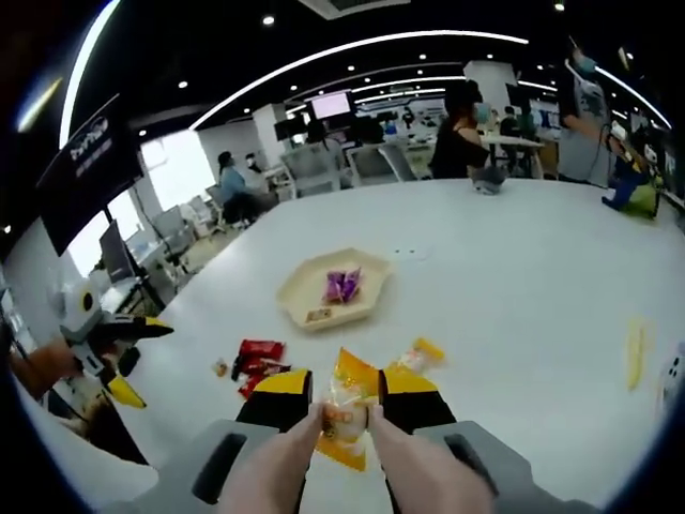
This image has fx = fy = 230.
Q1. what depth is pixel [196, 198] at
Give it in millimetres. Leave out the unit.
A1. 3670

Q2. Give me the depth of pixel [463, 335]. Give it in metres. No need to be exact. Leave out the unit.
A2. 0.28

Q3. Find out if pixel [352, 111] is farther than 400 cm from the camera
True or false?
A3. false

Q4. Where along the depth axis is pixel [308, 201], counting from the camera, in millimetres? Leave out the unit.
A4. 1050

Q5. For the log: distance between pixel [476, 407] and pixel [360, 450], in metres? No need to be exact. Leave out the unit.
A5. 0.18

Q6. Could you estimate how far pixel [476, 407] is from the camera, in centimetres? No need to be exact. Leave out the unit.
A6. 19

